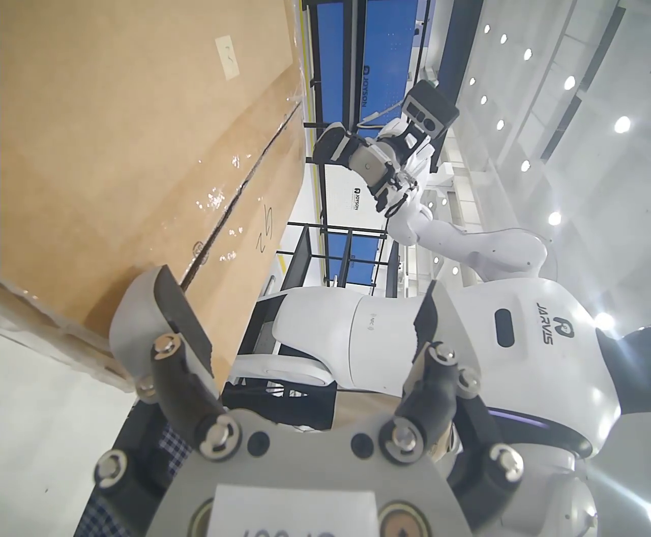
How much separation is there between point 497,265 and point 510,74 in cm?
585.1

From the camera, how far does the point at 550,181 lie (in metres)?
3.631

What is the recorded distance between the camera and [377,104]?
2.481m

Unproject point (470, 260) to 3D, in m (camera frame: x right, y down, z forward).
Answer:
(0.365, -0.029, 0.547)

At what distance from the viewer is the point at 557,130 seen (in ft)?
11.178

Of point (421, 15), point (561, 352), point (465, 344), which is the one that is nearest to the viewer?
point (465, 344)

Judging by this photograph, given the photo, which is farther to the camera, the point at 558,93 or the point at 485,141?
the point at 485,141

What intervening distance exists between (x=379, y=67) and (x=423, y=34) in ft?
1.445

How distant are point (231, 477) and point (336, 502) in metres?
0.023

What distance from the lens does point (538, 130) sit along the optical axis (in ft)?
11.966

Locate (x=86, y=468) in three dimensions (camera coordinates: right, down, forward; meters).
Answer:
(-0.237, 0.206, 0.230)

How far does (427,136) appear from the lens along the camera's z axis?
0.341 m

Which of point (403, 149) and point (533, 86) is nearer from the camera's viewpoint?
point (403, 149)

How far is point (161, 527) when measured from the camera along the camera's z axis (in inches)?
1.68

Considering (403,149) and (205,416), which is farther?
(403,149)

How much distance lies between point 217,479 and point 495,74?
261.83 inches

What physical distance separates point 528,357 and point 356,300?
1.032 ft

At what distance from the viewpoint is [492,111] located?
14.569 ft

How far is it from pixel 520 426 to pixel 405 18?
2889 mm

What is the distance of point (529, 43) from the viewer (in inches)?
137.11

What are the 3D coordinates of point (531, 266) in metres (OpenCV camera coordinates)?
(0.438, -0.013, 0.464)

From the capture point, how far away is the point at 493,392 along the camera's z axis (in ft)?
1.164

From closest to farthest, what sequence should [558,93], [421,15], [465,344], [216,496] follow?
[216,496] → [465,344] → [421,15] → [558,93]
